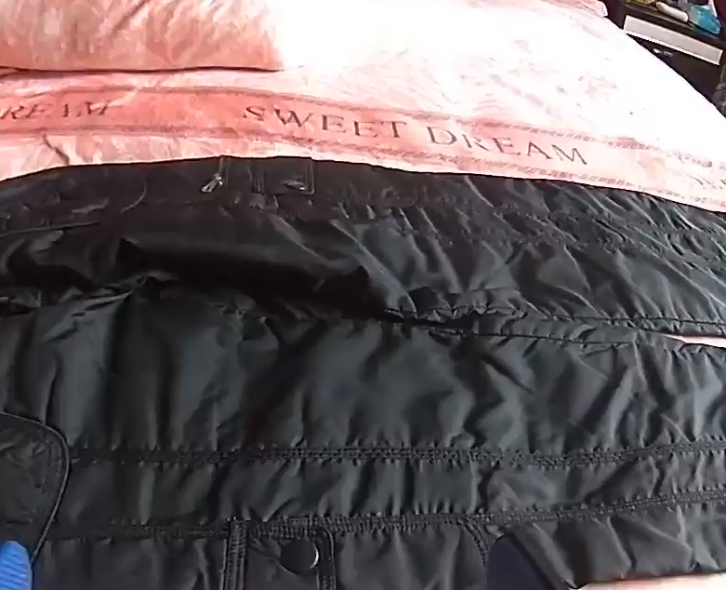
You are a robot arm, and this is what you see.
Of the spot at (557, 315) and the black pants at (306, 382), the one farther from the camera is the spot at (557, 315).
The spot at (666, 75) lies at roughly one thousand seventy-one millimetres from the camera.
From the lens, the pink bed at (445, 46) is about eight hundred ninety-three millimetres away.
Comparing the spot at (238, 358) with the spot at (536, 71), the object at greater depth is the spot at (536, 71).
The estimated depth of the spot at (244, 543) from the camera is two hundred seventy-one millimetres.
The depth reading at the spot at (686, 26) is one thousand five hundred ninety-seven millimetres.
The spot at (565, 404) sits three hundred sixty-nine millimetres from the camera.
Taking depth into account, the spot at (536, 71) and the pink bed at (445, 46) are one hundred fifty-five millimetres apart.
